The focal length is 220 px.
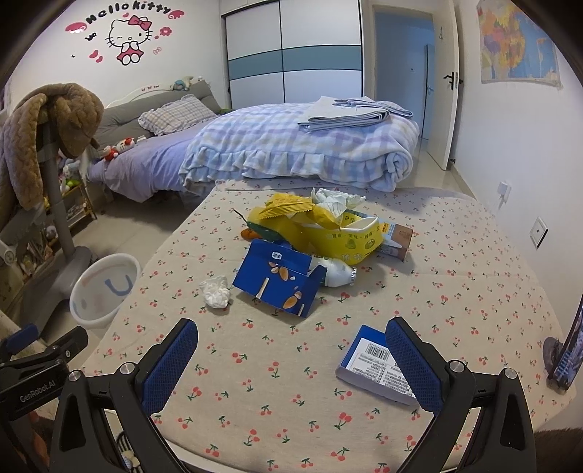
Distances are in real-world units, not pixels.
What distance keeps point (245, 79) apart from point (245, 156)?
250.3cm

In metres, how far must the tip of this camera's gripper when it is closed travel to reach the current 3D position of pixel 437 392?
0.09

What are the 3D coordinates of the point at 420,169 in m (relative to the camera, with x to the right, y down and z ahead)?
(1.109, -0.762, 1.637)

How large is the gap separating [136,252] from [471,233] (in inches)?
48.40

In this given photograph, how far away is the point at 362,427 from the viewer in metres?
0.16

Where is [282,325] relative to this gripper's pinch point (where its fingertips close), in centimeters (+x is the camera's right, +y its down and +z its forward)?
(-1.4, 4.5, 12.6)

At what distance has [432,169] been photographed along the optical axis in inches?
65.33

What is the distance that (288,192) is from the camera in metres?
0.52

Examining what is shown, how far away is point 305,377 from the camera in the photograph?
20.5cm

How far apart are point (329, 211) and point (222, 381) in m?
0.24

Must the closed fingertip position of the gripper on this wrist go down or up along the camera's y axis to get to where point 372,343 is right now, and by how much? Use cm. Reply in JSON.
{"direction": "down", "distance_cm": 5.1}

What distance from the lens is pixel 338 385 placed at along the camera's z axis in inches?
7.69

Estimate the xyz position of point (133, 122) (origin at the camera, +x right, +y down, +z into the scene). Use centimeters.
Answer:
(-127.1, -106.1, 119.7)

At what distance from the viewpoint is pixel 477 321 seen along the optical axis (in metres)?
0.23

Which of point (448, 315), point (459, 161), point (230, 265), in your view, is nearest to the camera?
point (448, 315)

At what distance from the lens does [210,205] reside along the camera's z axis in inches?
19.17

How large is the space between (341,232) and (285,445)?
0.25m

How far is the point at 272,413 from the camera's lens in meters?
0.17

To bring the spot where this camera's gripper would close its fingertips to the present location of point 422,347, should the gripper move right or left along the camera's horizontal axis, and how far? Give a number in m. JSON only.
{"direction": "right", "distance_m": 0.052}

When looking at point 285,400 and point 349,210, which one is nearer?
point 285,400

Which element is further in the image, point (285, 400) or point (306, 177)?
point (306, 177)

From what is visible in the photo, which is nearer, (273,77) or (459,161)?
(459,161)

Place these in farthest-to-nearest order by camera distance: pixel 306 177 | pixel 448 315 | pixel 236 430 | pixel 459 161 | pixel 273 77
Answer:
pixel 273 77, pixel 459 161, pixel 306 177, pixel 448 315, pixel 236 430

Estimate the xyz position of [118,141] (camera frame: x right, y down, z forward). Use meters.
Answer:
(-1.264, -0.832, 1.093)

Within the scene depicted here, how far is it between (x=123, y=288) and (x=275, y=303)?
417mm

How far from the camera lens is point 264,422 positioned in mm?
168

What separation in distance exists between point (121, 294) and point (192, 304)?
31.6 cm
